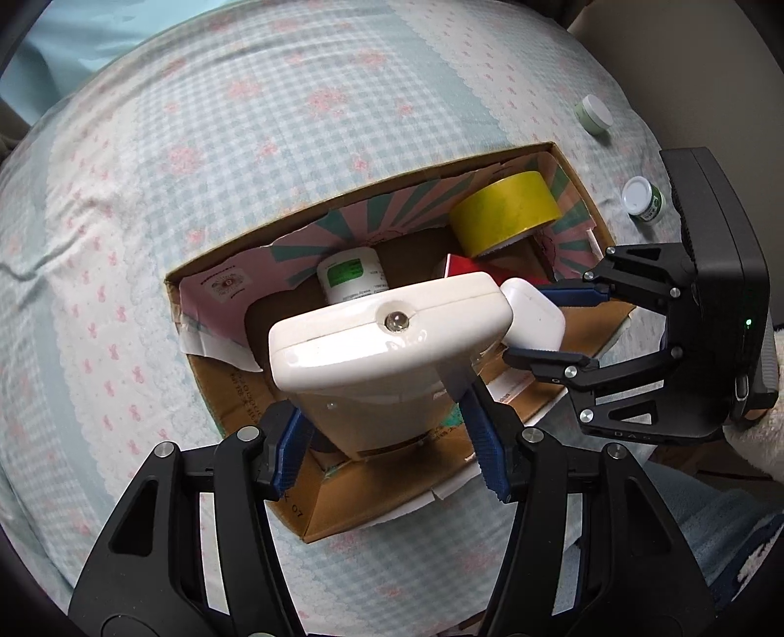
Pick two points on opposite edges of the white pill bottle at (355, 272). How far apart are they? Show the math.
Real span ≈ 4.8 cm
Opposite edges: (320, 283), (381, 265)
Span in pixels = √((381 - 320)² + (283 - 265)²) = 64 px
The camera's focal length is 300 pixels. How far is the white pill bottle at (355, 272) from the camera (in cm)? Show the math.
Depth = focal length · real span / span in pixels = 300 · 4.8 / 64 = 22.5 cm
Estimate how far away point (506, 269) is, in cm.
28.2
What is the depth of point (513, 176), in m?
0.205
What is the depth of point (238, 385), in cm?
17.1
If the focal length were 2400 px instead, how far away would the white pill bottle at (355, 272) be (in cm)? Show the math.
Depth = focal length · real span / span in pixels = 2400 · 4.8 / 64 = 180.0 cm
